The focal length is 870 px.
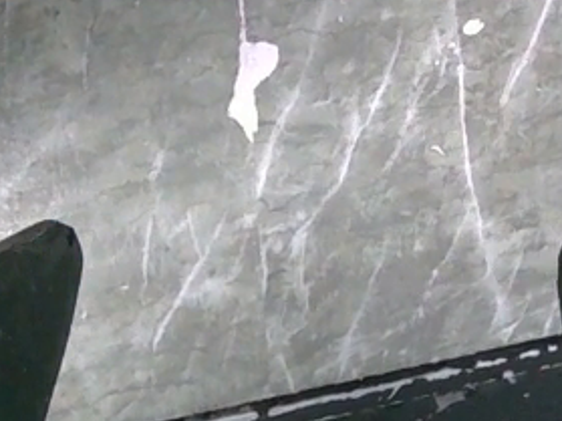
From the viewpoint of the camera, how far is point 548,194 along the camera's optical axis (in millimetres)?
339

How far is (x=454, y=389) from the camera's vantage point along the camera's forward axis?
35.7cm

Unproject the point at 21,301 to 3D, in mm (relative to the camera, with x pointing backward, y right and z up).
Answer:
(-129, -37, -13)

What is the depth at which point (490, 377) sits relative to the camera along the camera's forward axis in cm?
36.1

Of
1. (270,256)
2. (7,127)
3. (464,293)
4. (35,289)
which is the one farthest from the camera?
(464,293)

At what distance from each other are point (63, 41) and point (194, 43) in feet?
0.134

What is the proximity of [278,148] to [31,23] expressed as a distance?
0.297 ft

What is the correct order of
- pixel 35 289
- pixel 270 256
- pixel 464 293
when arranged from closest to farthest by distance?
pixel 35 289, pixel 270 256, pixel 464 293

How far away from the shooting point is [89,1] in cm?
27.0

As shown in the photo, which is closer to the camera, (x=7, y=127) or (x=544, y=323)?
(x=7, y=127)

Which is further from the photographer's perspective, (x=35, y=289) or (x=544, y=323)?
(x=544, y=323)

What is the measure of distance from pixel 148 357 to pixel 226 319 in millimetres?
30

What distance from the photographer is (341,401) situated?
34.5cm

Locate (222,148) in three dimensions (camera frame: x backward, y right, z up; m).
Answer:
(-0.298, -0.019, 0.022)

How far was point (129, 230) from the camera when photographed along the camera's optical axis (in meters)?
0.300

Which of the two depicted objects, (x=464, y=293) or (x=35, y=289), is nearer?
(x=35, y=289)

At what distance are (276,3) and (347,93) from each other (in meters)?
0.041

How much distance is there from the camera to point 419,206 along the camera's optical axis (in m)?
0.326

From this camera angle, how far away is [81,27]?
0.273 meters

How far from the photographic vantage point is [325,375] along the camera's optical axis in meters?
0.341

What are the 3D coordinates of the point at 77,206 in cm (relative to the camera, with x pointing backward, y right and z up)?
(-29.2, -6.6, 0.2)

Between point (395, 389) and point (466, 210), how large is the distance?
7.7cm

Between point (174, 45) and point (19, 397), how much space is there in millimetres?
173
